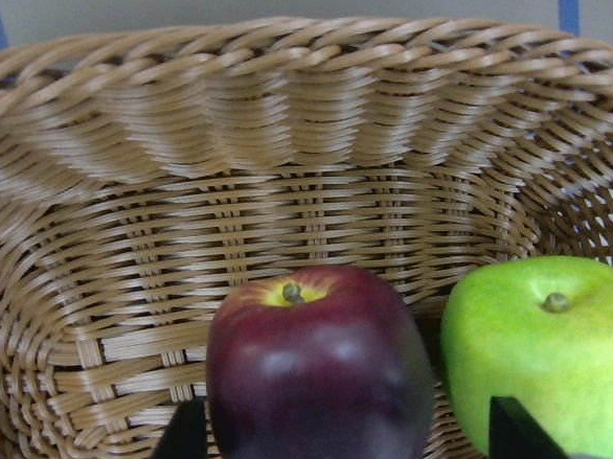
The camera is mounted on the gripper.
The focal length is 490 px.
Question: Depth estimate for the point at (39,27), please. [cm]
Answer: 18.3 cm

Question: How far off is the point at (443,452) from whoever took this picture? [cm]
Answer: 23.5 cm

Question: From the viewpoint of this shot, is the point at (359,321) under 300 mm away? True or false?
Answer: true

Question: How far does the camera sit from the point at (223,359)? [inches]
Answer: 6.3 in

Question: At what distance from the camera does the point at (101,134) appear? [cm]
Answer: 15.3 cm

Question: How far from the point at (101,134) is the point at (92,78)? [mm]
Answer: 27 mm

